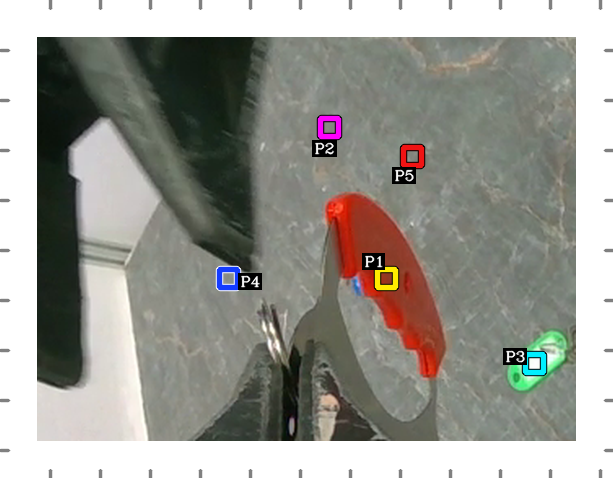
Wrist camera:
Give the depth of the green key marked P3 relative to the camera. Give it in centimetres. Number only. 43.3
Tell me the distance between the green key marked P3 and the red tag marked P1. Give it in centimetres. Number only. 26.8
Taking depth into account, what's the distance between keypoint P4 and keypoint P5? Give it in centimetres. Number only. 29.9
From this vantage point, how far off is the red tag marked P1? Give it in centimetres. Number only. 20.1
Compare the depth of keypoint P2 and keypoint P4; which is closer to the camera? keypoint P2
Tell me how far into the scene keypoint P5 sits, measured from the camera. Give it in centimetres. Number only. 57.0
